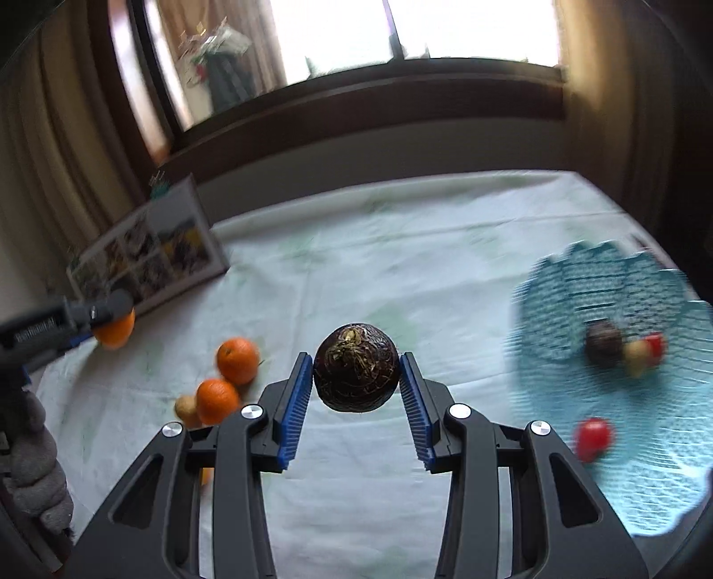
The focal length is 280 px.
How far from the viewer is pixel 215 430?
7.1 centimetres

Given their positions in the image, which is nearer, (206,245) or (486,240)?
(486,240)

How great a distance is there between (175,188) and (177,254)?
9.1 centimetres

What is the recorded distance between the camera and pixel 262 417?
0.072 metres

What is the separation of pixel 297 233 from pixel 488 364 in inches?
11.38

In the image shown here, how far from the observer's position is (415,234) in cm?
30.4

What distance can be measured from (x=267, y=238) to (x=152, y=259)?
0.178 meters

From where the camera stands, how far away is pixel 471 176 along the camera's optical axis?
361 millimetres

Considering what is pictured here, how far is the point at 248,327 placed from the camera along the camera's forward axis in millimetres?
261

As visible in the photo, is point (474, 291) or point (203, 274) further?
point (203, 274)

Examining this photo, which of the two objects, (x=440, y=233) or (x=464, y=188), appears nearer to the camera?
(x=440, y=233)

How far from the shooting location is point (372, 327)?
0.129m

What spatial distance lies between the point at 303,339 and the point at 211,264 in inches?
7.90

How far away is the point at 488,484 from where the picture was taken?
1.77 inches

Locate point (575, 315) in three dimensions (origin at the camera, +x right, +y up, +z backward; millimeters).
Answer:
(173, -18, -161)

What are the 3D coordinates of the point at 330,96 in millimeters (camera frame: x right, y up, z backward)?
(-52, 456, -518)

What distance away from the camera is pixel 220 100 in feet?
3.849

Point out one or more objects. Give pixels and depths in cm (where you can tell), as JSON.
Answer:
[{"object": "blue lattice basket", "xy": [624, 467]}, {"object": "dark brown fruit", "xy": [355, 367], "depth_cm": 11.0}]
